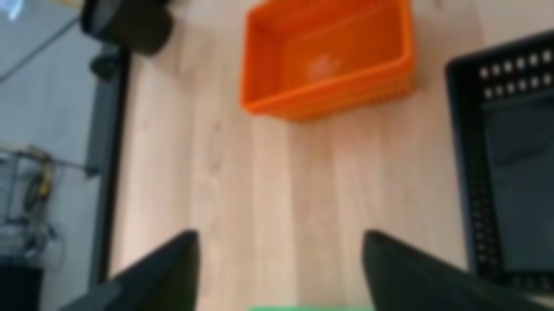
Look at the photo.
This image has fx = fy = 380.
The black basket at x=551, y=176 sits 25cm from the gripper's fingertips.
